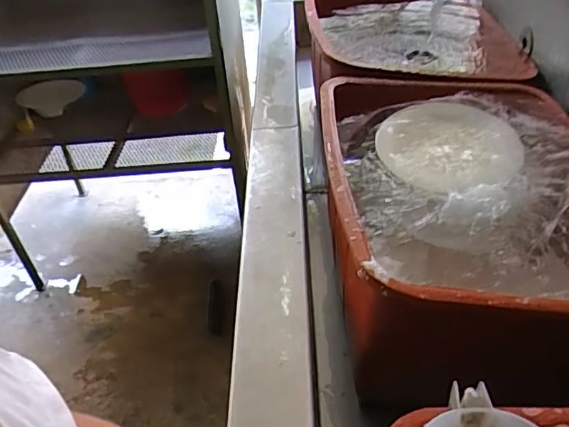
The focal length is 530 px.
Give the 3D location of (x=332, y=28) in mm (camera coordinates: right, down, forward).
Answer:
(108, -419, 1196)

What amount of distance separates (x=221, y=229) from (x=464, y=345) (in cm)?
135.7

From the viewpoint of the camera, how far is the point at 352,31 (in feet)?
3.888

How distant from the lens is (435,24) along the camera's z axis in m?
1.097

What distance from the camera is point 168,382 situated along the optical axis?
150.6 cm

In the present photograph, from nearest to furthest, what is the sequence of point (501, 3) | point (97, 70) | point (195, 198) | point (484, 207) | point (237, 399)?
1. point (237, 399)
2. point (484, 207)
3. point (501, 3)
4. point (97, 70)
5. point (195, 198)

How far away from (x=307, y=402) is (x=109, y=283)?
1.350 m

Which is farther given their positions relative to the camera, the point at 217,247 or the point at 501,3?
the point at 217,247

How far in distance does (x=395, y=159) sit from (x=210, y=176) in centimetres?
142.0

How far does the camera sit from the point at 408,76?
98.5cm

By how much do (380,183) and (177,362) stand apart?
99.7cm

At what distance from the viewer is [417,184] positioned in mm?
826

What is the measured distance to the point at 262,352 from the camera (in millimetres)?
702

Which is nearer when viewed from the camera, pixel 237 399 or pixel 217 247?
pixel 237 399

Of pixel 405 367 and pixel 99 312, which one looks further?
pixel 99 312

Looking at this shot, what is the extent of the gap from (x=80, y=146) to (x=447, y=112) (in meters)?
1.158

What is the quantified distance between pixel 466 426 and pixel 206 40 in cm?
126.6

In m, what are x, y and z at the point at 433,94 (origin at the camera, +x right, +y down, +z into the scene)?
(0.270, -0.217, 0.962)

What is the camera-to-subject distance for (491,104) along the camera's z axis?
94.5 cm

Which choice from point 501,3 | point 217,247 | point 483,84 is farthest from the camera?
point 217,247

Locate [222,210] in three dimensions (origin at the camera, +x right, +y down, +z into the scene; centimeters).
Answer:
(-24.0, -1.0, 204.4)

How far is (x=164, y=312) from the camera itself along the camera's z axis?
172.3 cm

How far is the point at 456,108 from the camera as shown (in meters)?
0.946
